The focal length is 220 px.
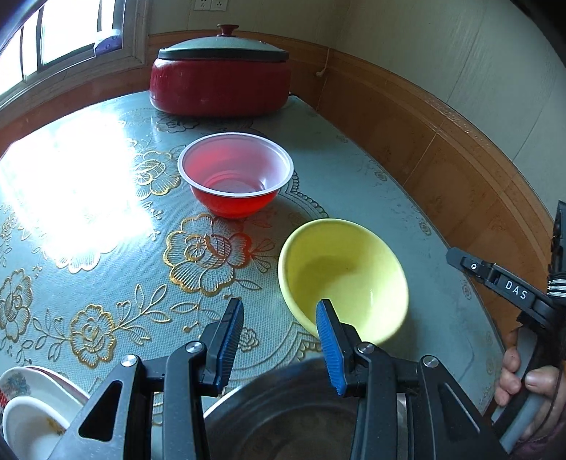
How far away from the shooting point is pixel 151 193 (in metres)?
0.236

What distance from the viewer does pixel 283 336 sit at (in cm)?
16.9

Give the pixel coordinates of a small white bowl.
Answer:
(29, 428)

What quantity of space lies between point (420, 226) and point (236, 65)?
1.346ft

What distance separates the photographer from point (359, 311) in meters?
0.189

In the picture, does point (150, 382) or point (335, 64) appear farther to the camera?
point (335, 64)

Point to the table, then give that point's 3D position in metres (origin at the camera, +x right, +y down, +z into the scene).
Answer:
(98, 246), at (-0.194, 0.014, 0.176)

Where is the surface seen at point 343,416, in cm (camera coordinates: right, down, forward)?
(4.9, 14.6, 12.6)

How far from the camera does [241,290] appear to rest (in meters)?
0.188

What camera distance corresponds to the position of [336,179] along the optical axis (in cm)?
32.7

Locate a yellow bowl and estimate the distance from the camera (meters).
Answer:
(344,276), 0.213 meters

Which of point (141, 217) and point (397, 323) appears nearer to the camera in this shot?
point (397, 323)

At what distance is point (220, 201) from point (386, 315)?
0.176 metres

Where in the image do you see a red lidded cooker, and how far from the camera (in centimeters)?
(221, 83), 32.5 centimeters

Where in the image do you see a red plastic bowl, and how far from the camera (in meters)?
(235, 174), 0.263 meters

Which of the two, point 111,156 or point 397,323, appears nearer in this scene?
point 397,323

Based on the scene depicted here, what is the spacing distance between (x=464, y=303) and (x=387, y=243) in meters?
0.159

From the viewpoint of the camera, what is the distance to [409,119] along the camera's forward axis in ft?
2.799

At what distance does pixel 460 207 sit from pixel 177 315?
103.0 cm

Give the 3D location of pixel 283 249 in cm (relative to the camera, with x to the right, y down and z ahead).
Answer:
(0.1, 1.5, 16.9)

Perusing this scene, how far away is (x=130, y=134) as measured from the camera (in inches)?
12.39

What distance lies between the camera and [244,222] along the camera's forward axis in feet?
0.776

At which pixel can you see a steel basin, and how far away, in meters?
(287, 421), 0.118 meters
